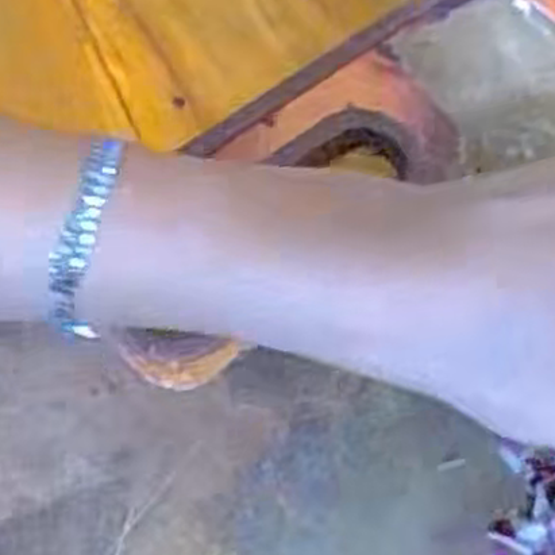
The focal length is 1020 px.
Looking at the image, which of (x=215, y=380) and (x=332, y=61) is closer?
(x=215, y=380)

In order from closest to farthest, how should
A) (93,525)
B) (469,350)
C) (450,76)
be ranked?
(469,350) → (93,525) → (450,76)

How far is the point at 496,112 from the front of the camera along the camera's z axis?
0.336 meters

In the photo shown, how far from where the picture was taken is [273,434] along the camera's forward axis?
0.283m

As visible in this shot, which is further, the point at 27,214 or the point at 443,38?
the point at 443,38

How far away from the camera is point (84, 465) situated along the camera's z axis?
275 millimetres

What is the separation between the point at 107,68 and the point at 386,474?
6.52 inches

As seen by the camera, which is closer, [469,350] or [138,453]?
[469,350]

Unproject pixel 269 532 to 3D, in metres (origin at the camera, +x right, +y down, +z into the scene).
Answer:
(-0.002, 0.067, 0.273)

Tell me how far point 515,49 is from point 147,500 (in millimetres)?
192

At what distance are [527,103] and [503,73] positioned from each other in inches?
0.52

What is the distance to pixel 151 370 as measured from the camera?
287mm

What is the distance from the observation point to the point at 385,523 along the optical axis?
0.912 ft

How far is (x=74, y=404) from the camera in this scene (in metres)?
0.281

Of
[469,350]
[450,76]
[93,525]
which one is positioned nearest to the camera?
[469,350]

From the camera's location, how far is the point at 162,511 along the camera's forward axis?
10.72 inches

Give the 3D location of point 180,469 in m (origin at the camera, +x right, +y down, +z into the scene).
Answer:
(-0.026, 0.052, 0.278)

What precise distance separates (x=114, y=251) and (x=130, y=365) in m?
0.070

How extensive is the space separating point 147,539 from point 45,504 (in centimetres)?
2.9

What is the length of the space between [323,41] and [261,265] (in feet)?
0.527

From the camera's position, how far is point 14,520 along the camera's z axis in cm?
26.7

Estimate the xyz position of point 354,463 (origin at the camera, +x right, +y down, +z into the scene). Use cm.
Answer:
(2.1, 5.1, 28.4)

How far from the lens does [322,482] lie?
0.280 m
